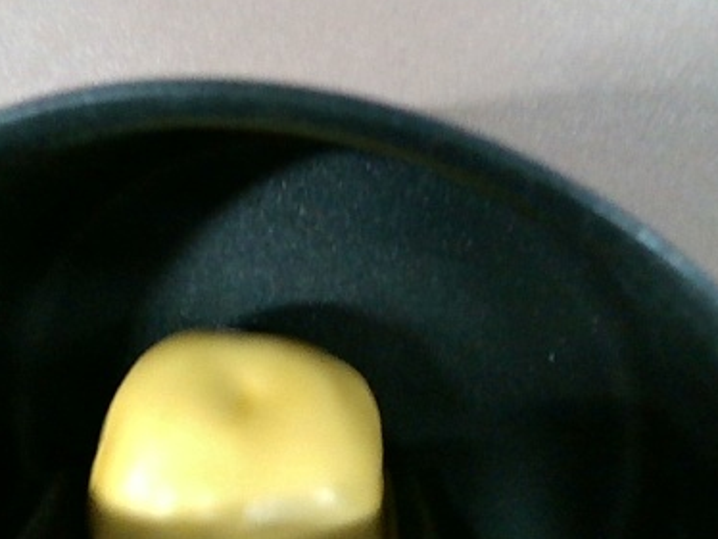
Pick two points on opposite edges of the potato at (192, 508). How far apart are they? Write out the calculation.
Actual size ~ 5.3 cm
Opposite edges: (89, 508), (384, 508)
Size in pixels = 384 - 89 = 295 px
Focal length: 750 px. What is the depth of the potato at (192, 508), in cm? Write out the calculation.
Distance from the camera = focal length * actual size / size in pixels = 750 * 5.3 / 295 = 13.5 cm
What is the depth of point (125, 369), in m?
0.179
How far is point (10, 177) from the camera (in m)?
0.108
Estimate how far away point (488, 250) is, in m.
0.157
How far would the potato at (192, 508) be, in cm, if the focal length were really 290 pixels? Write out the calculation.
Distance from the camera = focal length * actual size / size in pixels = 290 * 5.3 / 295 = 5.2 cm
